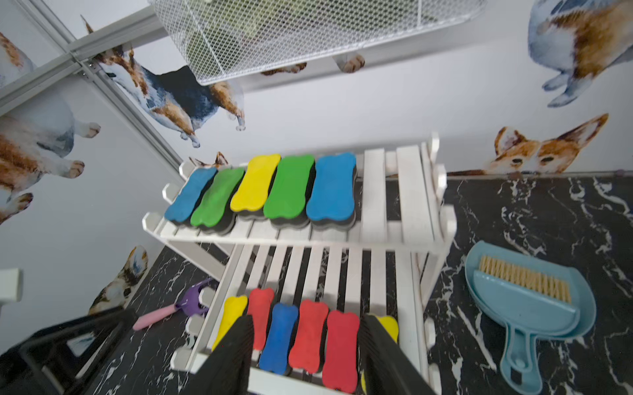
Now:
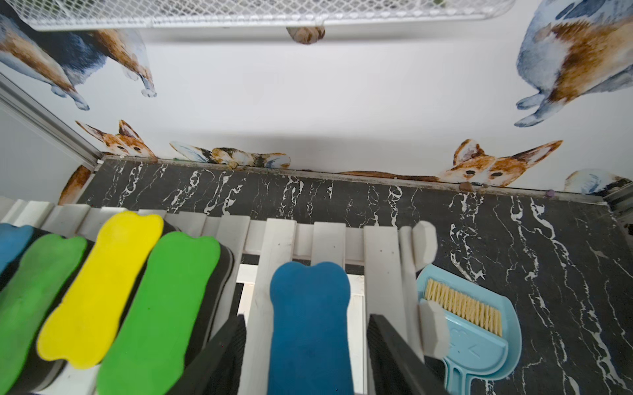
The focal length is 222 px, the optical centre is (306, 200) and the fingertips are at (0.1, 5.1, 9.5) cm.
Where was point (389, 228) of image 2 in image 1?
[411, 147]
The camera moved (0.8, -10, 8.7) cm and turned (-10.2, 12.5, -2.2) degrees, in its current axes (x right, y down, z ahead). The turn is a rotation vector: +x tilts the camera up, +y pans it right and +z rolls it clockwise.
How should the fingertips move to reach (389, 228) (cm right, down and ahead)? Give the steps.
Match in image 1: (411, 147)
Lens distortion: small
Corrected for the turn = (411, 147) rotated by (10.2, -12.5, 2.2) degrees = (363, 112)
Parallax in y = 112 - 228 = -116 px
Pixels from centre = 112 - 200 = -88 px
Depth = (focal length * move down - pixels from centre * move ahead) / parallax = (222 * (-10) - (-88) * 8.7) / (-116) = (-2220 - (-765.6)) / (-116) = -1454.4 / (-116) = 12.5 cm
Right of the camera = (x - centre x) * depth / focal length = (389 - 306) * 12.5 / 222 = 4.7 cm
Down from the camera = (y - centre y) * depth / focal length = (228 - 200) * 12.5 / 222 = 1.6 cm
From the fingertips = (right, down, depth) - fingertips = (4.7, 1.6, 12.5) - (0.1, 5.1, 9.5) = (4.6, -3.5, 3.0) cm
Between the fingers? no
